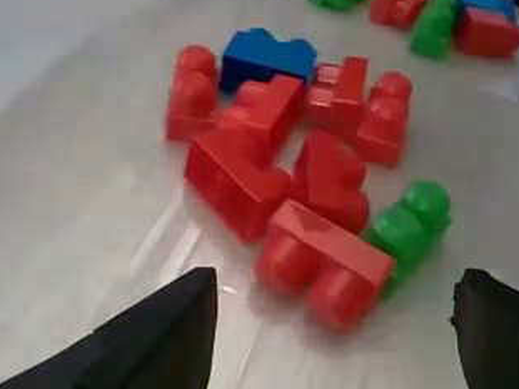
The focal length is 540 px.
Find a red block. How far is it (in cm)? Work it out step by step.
Location: (317, 259)
Opposite edges: (267, 238), (377, 301)
Size in the image = √((377 − 267)² + (301 − 238)²) = 127 px
Physical size ≈ 6.2 cm
Depth = focal length × physical size / size in the image = 540 × 6.2 / 127 = 26.4 cm
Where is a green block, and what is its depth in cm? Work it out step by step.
Location: (406, 229)
Opposite edges: (384, 211), (428, 255)
Size in the image = √((428 − 384)² + (255 − 211)²) = 62 px
Physical size ≈ 3.5 cm
Depth = focal length × physical size / size in the image = 540 × 3.5 / 62 = 30.5 cm
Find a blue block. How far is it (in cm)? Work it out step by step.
Location: (261, 55)
Opposite edges: (222, 63), (313, 51)
Size in the image = √((313 − 222)² + (63 − 51)²) = 92 px
Physical size ≈ 6.8 cm
Depth = focal length × physical size / size in the image = 540 × 6.8 / 92 = 39.9 cm
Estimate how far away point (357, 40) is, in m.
0.49
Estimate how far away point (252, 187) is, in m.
0.29
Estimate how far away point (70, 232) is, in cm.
28.9
